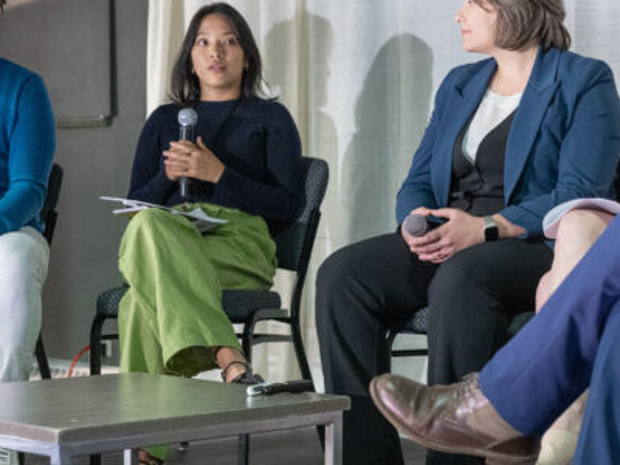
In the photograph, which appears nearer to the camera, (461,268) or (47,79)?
(461,268)

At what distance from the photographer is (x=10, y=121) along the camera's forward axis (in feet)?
12.5

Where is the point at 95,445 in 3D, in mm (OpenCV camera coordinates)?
(-326, 326, 2186)

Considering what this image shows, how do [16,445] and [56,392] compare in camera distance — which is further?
[56,392]

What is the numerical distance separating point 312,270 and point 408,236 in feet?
5.20

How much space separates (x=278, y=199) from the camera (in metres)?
3.52

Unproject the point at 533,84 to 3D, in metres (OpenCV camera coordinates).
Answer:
(0.49, -0.32, 3.00)

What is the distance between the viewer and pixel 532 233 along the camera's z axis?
114 inches

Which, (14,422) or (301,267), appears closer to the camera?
(14,422)

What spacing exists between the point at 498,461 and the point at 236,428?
1.71ft

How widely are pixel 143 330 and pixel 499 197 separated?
0.89 meters

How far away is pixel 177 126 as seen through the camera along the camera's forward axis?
3.69 m

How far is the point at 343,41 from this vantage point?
171 inches

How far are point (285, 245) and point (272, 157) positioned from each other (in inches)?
9.1

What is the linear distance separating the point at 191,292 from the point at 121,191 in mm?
1860

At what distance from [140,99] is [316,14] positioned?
842 millimetres

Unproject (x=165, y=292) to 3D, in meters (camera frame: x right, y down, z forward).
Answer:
(-0.32, 0.13, 3.17)

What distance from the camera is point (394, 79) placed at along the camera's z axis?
419cm

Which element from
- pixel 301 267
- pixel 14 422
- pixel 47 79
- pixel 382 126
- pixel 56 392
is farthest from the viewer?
pixel 47 79

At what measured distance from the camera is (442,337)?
8.83 ft

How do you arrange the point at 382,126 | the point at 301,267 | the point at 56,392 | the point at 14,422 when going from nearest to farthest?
the point at 14,422, the point at 56,392, the point at 301,267, the point at 382,126

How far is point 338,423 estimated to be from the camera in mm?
2523

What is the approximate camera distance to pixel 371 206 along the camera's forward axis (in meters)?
4.26
